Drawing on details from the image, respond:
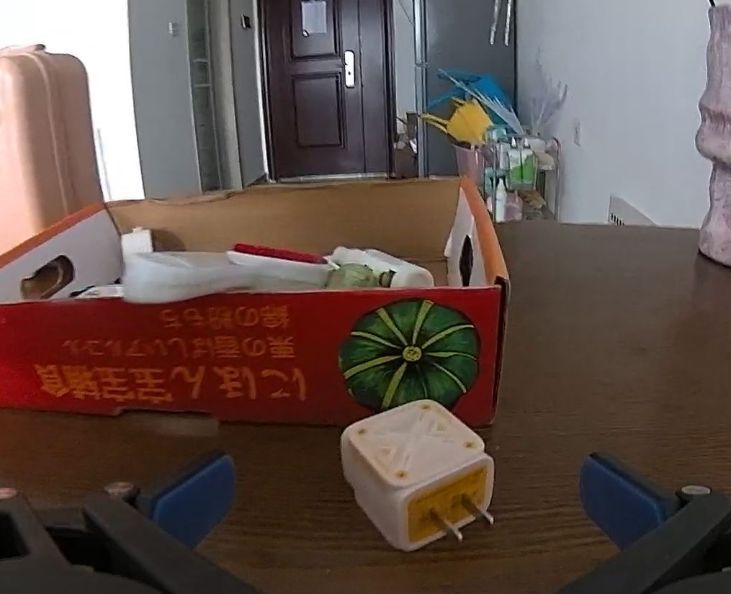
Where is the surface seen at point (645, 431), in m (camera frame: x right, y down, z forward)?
(0.129, 0.062, 0.219)

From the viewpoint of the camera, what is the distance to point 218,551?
0.18m

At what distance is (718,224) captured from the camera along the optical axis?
41.2cm

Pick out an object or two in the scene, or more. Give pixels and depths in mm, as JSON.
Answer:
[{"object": "cream plug adapter", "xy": [418, 473], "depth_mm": 165}]

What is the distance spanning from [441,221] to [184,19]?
3314 mm

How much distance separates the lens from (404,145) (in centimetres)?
421.1

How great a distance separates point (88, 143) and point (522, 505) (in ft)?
1.87

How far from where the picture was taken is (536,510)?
0.18 meters

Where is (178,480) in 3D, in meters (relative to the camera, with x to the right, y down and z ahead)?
(-0.040, 0.038, 0.104)

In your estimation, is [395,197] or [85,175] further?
[85,175]

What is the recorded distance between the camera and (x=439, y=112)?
2.70 metres

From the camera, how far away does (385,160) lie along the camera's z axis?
466.2 centimetres

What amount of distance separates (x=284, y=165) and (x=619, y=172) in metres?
3.83

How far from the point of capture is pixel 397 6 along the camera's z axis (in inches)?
161.42

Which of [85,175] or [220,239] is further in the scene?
[85,175]

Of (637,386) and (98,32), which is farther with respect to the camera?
(98,32)

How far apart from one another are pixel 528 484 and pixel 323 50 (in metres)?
4.71

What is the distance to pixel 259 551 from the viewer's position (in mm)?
176
